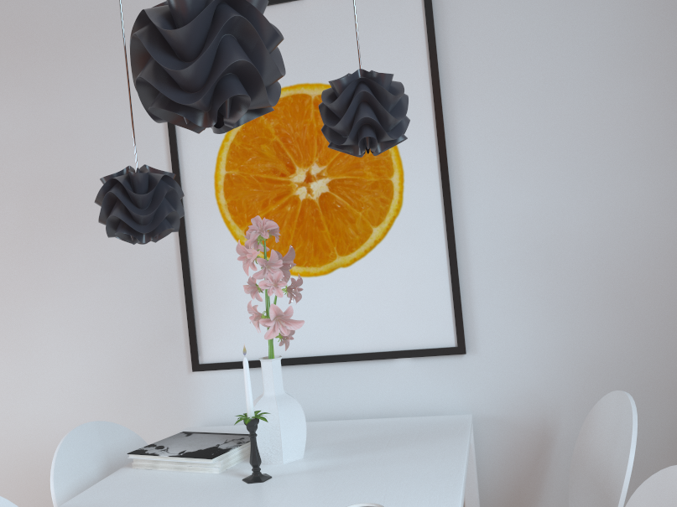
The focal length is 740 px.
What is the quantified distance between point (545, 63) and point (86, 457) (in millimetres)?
1561

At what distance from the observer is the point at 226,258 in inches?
85.3

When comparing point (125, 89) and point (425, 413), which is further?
point (125, 89)

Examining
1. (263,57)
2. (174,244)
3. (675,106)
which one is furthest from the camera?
(174,244)

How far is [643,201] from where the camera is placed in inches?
76.4

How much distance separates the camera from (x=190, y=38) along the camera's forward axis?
4.38 feet

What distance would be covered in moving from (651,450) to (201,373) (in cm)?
126

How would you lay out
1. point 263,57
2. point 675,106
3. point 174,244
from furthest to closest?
point 174,244
point 675,106
point 263,57

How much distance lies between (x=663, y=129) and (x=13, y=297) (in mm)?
1955

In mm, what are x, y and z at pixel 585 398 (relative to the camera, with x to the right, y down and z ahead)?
(654, 385, 1981)

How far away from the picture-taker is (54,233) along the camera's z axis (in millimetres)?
2289

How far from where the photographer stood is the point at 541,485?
2009mm

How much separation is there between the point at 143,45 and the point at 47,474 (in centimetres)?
152

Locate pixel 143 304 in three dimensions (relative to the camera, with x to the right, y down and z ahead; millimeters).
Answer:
(-591, 155, 2234)

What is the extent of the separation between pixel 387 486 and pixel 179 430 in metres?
0.95

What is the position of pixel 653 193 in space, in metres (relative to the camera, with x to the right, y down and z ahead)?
(0.81, -0.16, 1.94)

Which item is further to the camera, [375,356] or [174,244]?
[174,244]

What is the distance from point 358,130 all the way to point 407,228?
28.7 inches

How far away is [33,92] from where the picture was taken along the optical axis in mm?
2295

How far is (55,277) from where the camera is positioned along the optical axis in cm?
229

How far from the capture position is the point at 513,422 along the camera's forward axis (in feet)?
6.63

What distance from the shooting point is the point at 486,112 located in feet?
6.61

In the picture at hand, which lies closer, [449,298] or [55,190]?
[449,298]
